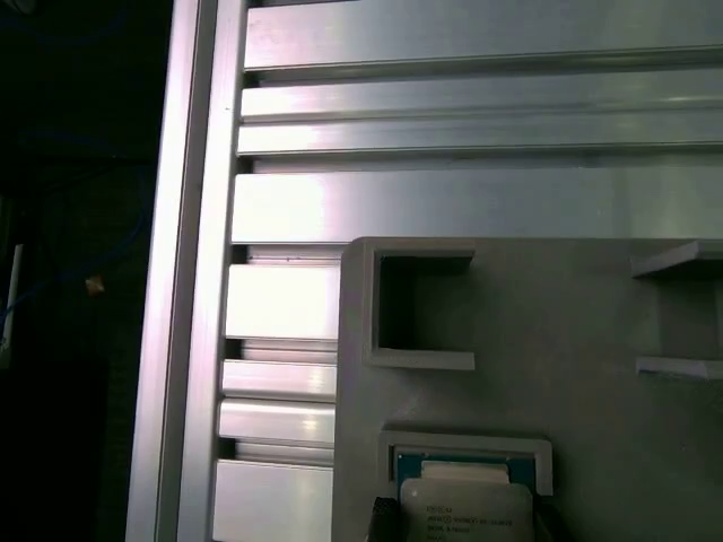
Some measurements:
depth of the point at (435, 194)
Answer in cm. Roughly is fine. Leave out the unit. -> 18
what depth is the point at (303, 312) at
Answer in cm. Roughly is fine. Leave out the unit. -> 18
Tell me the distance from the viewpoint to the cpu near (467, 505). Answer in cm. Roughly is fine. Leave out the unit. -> 14
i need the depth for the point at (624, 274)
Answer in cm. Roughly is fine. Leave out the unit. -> 16
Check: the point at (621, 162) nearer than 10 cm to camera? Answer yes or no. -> no
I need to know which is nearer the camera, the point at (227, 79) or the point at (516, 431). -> point at (516, 431)
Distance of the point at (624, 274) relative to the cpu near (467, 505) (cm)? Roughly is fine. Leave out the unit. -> 10
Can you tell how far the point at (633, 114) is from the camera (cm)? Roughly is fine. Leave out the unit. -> 17
